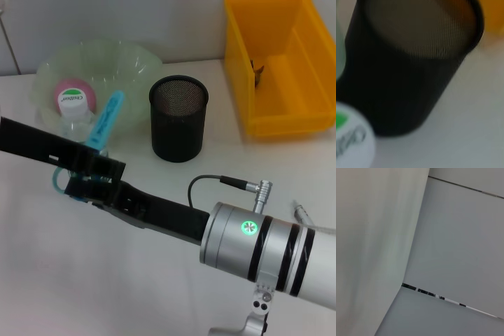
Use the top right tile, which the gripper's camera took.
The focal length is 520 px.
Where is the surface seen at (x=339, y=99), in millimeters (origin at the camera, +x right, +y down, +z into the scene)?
(-59, 11, 382)

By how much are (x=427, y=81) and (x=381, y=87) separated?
3.1cm

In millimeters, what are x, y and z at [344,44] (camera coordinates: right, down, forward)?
(-51, -27, 354)

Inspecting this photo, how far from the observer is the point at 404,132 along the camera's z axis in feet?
1.27

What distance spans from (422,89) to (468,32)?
0.156 feet

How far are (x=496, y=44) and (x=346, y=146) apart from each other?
1.027 feet

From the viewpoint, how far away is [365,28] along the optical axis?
12.21 inches

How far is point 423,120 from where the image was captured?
15.46 inches

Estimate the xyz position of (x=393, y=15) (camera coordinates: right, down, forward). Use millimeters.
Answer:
(-18, -47, 350)

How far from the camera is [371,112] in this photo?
36.3 centimetres

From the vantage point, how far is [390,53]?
307 millimetres

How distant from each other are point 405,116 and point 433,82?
0.144ft

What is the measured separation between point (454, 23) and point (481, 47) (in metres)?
0.11

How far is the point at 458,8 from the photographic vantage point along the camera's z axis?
353 millimetres

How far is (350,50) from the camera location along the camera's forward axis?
1.117 feet

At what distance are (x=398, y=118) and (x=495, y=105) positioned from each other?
4.04 inches

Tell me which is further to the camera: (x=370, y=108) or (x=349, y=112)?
(x=370, y=108)

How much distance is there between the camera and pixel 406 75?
12.63 inches

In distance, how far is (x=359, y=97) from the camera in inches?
14.08
